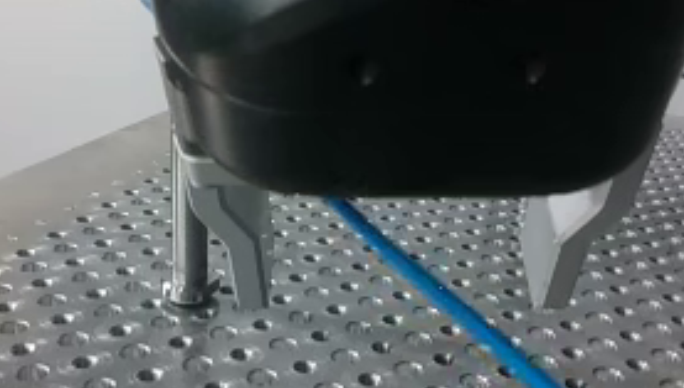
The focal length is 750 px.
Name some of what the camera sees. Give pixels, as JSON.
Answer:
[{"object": "blue cable", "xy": [507, 359]}, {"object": "upright post", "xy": [188, 223]}]

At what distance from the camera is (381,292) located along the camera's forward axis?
27.5 centimetres

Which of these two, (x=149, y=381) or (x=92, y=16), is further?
(x=92, y=16)

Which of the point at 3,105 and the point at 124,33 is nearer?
the point at 124,33

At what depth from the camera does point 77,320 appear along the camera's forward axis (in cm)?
23.7

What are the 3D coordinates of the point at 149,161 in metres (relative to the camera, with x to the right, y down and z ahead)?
(-0.103, -0.017, 0.406)

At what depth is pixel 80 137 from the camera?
52.36 inches

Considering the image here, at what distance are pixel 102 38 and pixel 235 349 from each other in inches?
44.43

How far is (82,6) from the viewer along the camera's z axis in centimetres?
124.6

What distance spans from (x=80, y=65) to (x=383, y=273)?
1118 mm

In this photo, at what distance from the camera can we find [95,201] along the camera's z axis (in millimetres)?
341

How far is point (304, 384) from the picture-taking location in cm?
21.2

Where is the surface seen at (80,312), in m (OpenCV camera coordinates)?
(-0.085, 0.038, 0.242)

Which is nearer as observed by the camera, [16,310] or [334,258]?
[16,310]

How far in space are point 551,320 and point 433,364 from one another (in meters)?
0.06

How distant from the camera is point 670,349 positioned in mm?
251

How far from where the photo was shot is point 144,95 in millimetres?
1271

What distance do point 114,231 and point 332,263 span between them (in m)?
0.09
